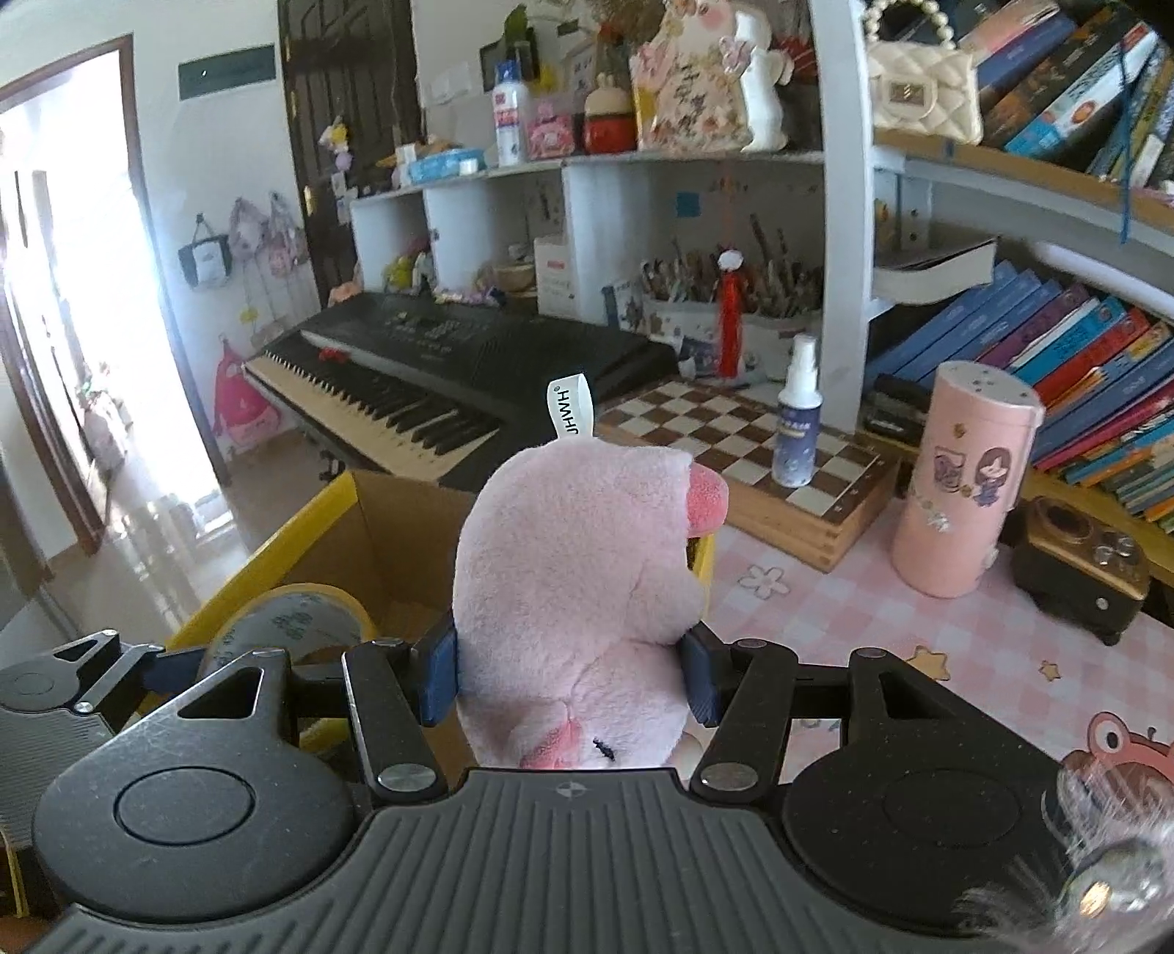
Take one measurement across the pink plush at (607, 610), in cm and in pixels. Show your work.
Real size ≈ 5.5 cm
Endpoints: (452, 586), (697, 625)
Size in the image = √((697 − 452)² + (625 − 586)²) = 248 px
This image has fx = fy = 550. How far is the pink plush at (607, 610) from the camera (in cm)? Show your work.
Distance = focal length × real size ÷ size in the image = 550 × 5.5 ÷ 248 = 12.2 cm
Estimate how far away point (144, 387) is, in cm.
221.9
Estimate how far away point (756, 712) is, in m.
0.071
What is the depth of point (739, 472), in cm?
42.9
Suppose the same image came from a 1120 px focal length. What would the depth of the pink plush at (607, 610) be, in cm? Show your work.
Distance = focal length × real size ÷ size in the image = 1120 × 5.5 ÷ 248 = 24.8 cm
